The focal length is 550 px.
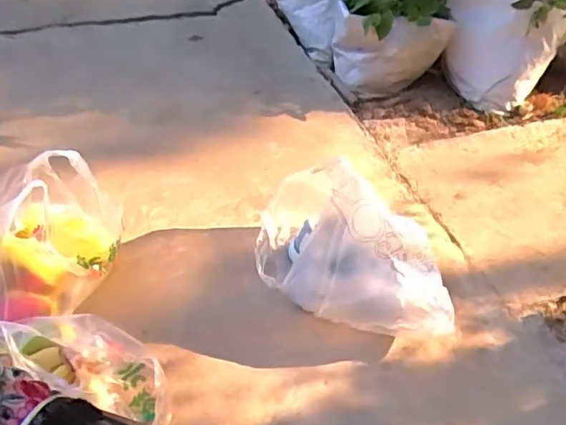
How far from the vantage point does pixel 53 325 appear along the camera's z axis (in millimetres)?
853

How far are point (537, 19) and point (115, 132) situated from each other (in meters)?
1.187

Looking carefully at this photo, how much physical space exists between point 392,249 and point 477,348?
0.273 meters

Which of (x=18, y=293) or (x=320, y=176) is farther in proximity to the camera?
(x=320, y=176)

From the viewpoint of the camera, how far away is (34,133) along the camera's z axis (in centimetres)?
142.9

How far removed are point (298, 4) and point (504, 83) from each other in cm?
81.8

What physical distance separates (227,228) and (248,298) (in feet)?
0.656

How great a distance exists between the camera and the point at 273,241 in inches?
45.88

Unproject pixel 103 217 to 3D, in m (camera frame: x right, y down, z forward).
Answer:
(-0.345, 0.010, 1.058)

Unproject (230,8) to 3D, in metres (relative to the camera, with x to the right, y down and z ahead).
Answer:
(-0.206, -0.791, 2.143)

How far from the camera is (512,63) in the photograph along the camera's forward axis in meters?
1.599

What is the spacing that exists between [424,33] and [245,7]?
84.5 cm

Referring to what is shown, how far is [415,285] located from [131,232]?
1.973 feet

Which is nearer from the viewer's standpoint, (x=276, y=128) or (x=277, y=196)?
(x=277, y=196)

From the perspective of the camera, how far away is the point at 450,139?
158.7cm

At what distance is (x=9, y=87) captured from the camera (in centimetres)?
171.2

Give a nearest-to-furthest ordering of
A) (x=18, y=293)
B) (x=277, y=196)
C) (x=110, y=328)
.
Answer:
(x=110, y=328) < (x=18, y=293) < (x=277, y=196)

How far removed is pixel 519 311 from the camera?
1158 millimetres

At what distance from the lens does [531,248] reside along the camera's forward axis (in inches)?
50.14

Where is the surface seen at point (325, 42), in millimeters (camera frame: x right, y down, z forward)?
(145, -587, 1913)

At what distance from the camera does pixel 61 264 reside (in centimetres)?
97.8

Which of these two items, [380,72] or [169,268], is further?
[380,72]

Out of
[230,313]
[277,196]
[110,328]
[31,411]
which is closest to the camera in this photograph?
[31,411]
